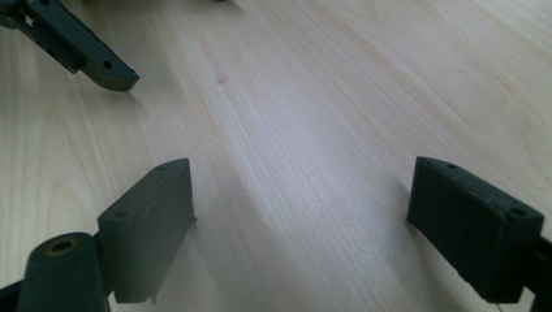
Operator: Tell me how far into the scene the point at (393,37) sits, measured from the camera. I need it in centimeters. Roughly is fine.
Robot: 14 centimeters
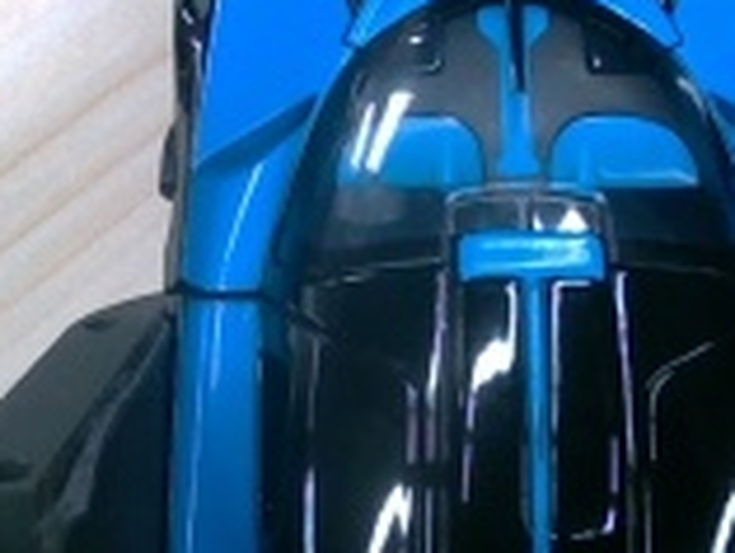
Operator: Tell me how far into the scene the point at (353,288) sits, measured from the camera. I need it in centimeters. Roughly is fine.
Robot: 8 centimeters
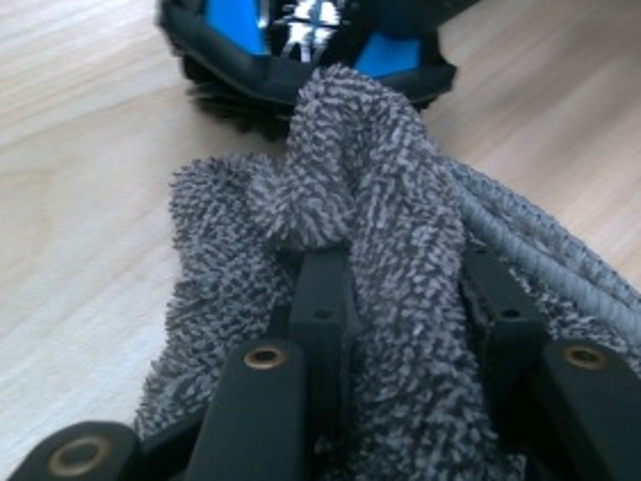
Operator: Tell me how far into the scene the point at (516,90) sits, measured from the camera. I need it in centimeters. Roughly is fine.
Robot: 16 centimeters
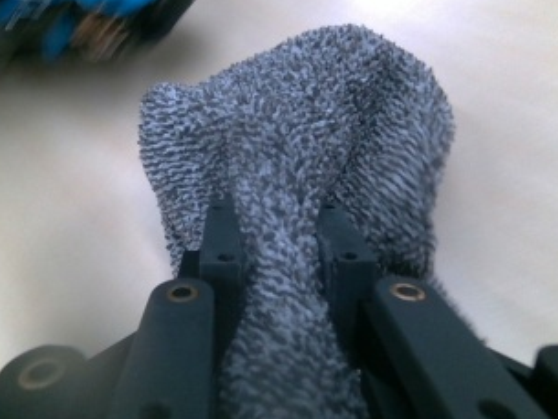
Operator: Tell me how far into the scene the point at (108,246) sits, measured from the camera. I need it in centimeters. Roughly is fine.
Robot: 15 centimeters
